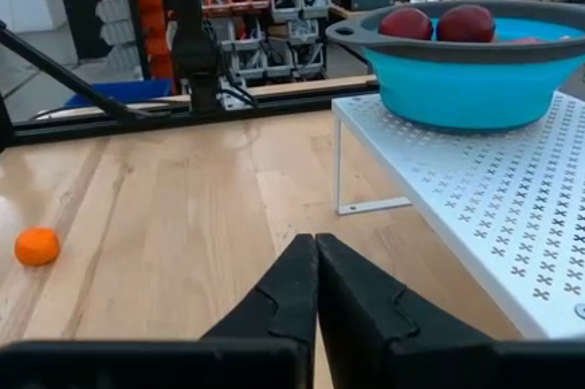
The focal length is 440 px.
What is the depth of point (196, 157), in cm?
67.7
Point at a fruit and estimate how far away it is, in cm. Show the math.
Pixel: (464, 26)
Opposite edges: (438, 24), (494, 24)
Apparent size = 494 − 438 = 56 px
Actual size ≈ 4.5 cm
Distance = focal length × actual size / apparent size = 440 × 4.5 / 56 = 35.4 cm
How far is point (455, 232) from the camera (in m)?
0.246
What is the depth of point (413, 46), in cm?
30.9
